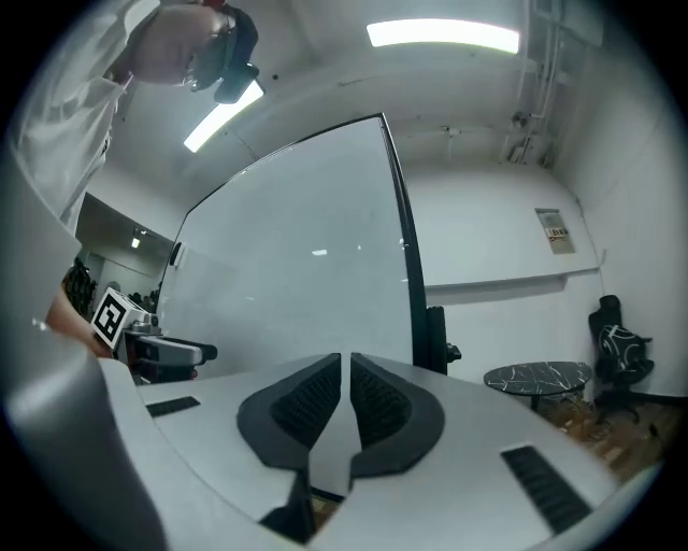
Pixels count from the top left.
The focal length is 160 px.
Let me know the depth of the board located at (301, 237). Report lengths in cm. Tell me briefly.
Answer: 31.8 centimeters, roughly.
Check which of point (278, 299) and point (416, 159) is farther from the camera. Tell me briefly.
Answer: It's point (416, 159).
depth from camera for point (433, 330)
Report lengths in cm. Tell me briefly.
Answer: Approximately 17.6 centimeters.
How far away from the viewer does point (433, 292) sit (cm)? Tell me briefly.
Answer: Somewhere near 138.3 centimeters.
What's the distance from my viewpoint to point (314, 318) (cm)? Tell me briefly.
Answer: 21.4 centimeters or so.
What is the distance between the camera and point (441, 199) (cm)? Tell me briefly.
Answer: The camera is 154.5 centimeters from point (441, 199).
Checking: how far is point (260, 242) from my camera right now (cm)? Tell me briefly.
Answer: It's roughly 36.0 centimeters from the lens.
